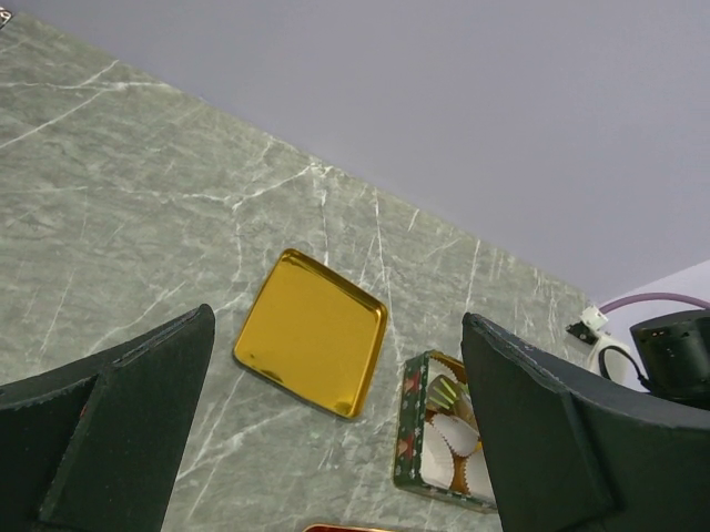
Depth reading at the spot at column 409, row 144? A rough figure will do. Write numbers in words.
Six hundred seventy-eight millimetres

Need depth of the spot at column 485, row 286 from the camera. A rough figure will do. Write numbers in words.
Seven hundred eighty-nine millimetres

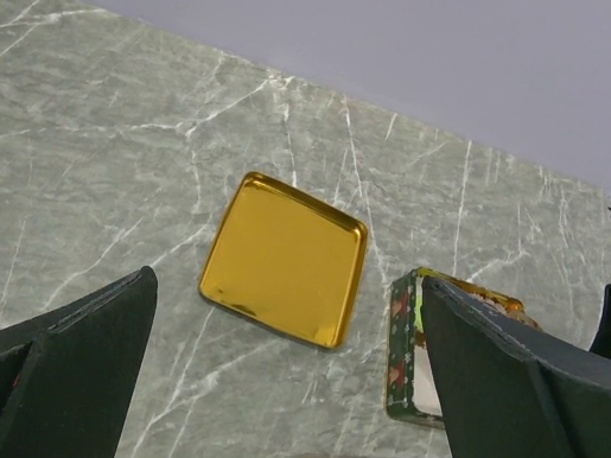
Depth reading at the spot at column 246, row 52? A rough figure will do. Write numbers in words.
Six hundred fifty-nine millimetres

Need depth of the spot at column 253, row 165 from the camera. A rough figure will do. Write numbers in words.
Five hundred eighty-nine millimetres

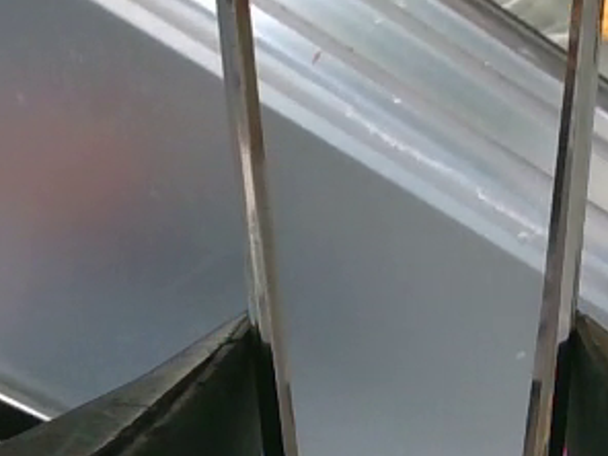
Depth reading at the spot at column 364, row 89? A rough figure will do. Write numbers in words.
Three hundred thirty-eight millimetres

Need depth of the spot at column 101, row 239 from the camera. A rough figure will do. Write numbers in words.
Four hundred sixty millimetres

